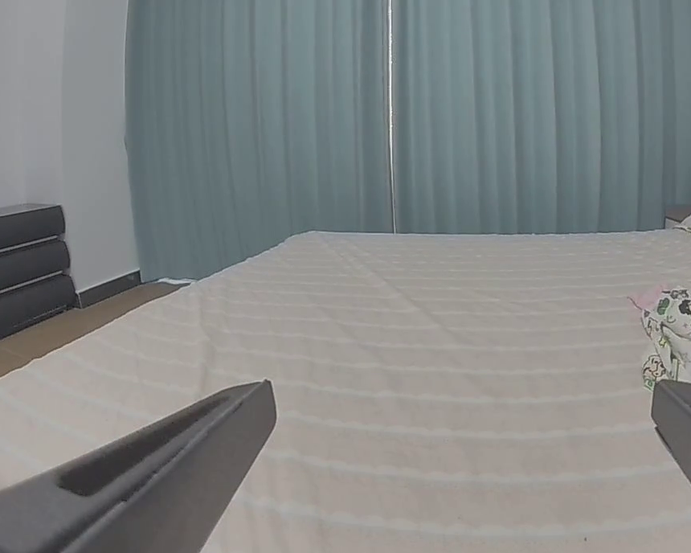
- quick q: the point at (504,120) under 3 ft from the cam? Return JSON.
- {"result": false}
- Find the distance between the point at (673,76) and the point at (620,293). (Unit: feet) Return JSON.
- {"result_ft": 4.6}
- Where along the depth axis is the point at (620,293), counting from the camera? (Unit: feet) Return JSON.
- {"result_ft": 2.7}
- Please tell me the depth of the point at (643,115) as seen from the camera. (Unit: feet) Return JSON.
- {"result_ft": 4.9}
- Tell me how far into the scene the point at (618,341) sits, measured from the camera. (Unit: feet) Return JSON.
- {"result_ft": 2.1}
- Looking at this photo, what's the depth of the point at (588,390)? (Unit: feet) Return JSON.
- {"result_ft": 1.8}
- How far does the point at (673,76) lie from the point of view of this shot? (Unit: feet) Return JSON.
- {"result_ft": 4.5}
